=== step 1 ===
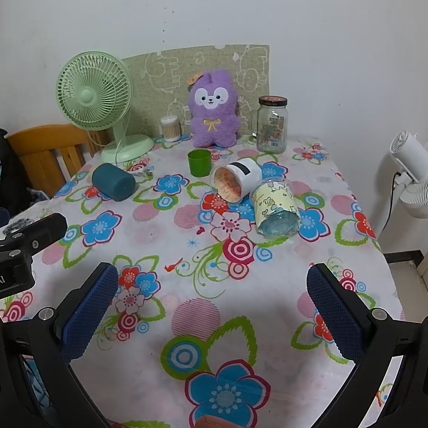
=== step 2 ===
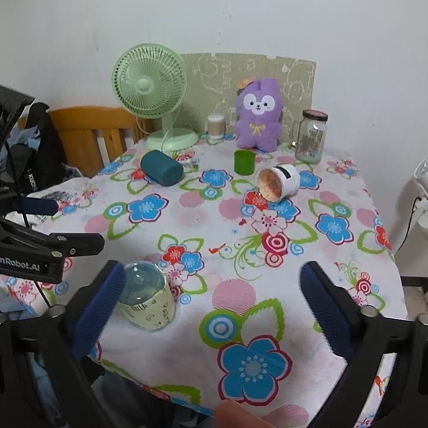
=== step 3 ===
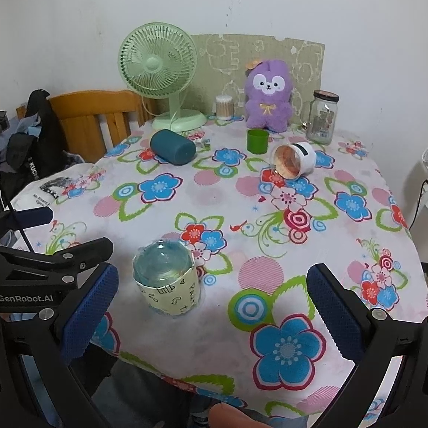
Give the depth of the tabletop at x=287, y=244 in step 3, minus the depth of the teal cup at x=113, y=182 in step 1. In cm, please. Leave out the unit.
-11.8
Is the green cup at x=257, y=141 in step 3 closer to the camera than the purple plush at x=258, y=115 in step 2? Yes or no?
yes
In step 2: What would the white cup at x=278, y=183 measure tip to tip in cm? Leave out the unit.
9.1
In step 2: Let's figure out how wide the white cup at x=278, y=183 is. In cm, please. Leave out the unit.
6.3
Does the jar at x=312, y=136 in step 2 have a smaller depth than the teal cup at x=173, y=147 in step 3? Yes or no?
no
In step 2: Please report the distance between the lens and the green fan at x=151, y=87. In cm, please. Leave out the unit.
51.9
